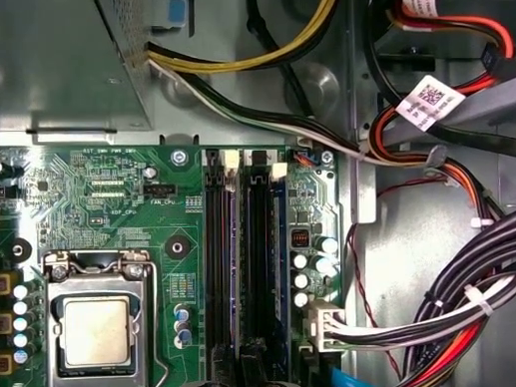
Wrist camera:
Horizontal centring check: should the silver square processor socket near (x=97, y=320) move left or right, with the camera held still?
right

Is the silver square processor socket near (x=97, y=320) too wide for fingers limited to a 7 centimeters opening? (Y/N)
N

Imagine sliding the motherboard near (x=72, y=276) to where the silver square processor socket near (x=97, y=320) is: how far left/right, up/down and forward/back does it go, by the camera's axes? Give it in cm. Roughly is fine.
1 centimeter right; 2 centimeters down; 0 centimeters back

